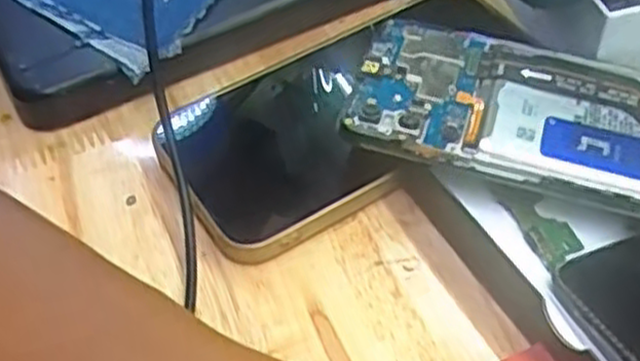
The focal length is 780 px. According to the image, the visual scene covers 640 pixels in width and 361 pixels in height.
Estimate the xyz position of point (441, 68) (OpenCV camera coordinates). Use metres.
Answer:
(0.047, -0.043, 0.302)

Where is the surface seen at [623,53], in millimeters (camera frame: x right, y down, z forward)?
(120, -50, 311)

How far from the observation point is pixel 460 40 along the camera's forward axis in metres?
0.31

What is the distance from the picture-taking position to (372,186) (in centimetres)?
29.3

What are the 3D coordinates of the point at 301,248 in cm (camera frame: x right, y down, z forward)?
(-0.7, 2.5, 28.7)

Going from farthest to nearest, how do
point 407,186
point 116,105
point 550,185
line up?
point 116,105, point 407,186, point 550,185

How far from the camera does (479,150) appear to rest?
273 millimetres

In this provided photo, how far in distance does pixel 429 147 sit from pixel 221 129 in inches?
10.53

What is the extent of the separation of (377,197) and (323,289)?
0.04 meters

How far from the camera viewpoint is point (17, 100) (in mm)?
324

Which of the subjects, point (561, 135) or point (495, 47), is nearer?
point (561, 135)

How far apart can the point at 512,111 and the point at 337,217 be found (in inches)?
2.92

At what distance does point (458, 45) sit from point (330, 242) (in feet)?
0.31

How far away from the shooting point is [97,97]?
32.7 cm

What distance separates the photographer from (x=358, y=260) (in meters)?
0.28

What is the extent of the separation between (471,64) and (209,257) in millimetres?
124

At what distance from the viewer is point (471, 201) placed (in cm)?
27.5

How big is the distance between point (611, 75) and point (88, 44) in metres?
0.21

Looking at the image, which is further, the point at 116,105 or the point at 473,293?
the point at 116,105

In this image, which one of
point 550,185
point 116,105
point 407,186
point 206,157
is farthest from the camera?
point 206,157

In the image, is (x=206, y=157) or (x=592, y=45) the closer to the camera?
(x=592, y=45)

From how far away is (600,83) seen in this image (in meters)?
0.29

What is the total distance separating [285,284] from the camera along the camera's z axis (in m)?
0.28
